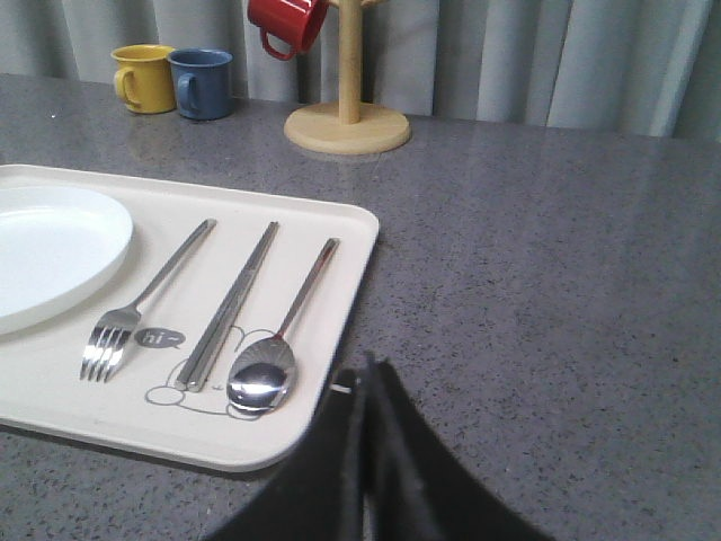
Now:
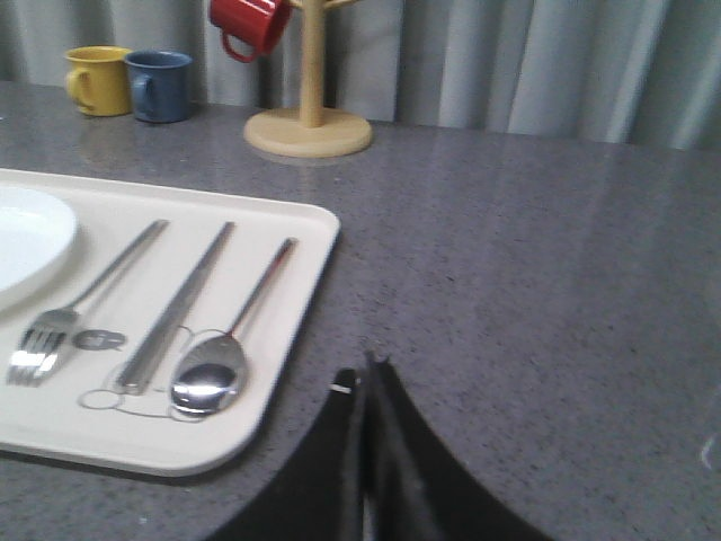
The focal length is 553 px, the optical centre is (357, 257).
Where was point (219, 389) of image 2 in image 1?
[272, 388]
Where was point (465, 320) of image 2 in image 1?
[506, 324]
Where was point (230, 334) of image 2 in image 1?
[279, 334]
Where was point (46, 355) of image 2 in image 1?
[113, 352]
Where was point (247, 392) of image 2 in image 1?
[297, 393]
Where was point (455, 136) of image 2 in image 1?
[494, 131]
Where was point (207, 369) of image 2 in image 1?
[260, 368]
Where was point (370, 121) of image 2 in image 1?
[407, 115]
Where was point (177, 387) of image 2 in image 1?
[234, 385]
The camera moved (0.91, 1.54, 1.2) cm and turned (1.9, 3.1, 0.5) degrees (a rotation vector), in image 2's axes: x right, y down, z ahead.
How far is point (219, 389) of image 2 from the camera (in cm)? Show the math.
Match in image 1: (272, 388)
Lens distortion: small
With the camera's turn undone = (272, 388) rotated by (-1.9, -3.1, -0.5) degrees = (241, 410)
Parallax in x = 241 − 219 = 22 px
Pixels from centre = 241 − 357 = -116 px
Depth = (focal length × move right − pixels from centre × move ahead) ÷ parallax = (553 × 0.91 − (-116) × 1.2) ÷ 22 = (503.23 − (-139.2)) ÷ 22 = 642.43 ÷ 22 = 29.2 cm
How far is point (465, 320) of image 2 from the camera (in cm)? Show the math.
Match in image 1: (506, 324)
Lens distortion: small
With the camera's turn undone = (506, 324) rotated by (-1.9, -3.1, -0.5) degrees = (476, 341)
Parallax in y = 341 − 320 = 21 px
Pixels from centre = 341 − 257 = 84 px
Depth = (focal length × move down − pixels from centre × move ahead) ÷ parallax = (553 × 1.54 − 84 × 1.2) ÷ 21 = (851.62 − 100.8) ÷ 21 = 750.82 ÷ 21 = 35.8 cm
